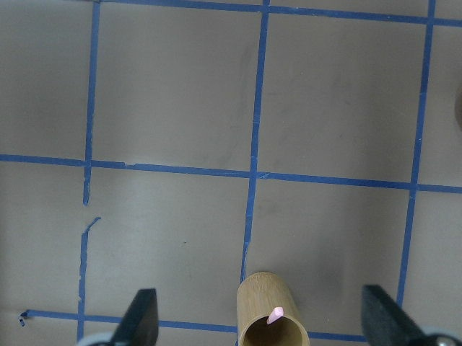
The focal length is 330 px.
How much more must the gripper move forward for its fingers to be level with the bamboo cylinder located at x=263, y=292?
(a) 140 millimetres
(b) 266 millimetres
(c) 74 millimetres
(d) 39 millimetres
b
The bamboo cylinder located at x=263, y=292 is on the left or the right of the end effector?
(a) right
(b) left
a
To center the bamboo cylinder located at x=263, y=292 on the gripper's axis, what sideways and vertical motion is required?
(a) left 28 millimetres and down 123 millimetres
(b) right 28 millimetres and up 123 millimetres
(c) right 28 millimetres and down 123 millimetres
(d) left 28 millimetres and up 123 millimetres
c
